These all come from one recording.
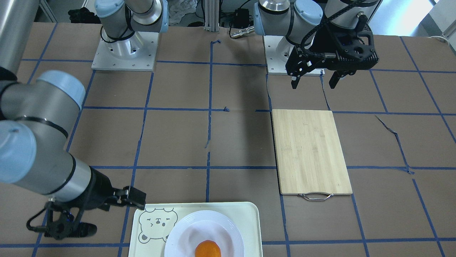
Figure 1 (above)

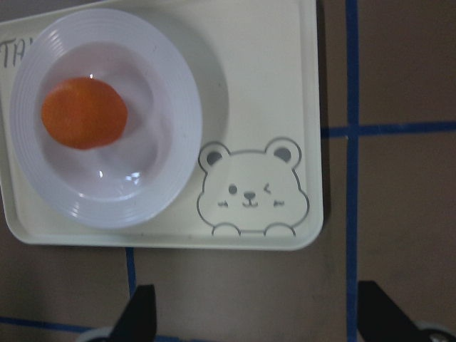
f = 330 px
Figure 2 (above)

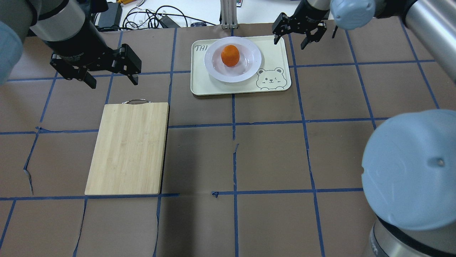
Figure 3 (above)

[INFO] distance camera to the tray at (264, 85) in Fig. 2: 0.318m
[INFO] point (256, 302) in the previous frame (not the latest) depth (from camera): 0.354m
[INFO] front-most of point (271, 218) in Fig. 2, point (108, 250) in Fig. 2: point (271, 218) in Fig. 2
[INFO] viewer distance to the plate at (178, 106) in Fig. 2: 0.329m
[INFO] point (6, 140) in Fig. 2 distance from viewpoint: 0.408m
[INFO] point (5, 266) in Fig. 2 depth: 0.442m
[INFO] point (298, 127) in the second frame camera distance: 0.315m
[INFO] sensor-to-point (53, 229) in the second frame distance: 0.408m
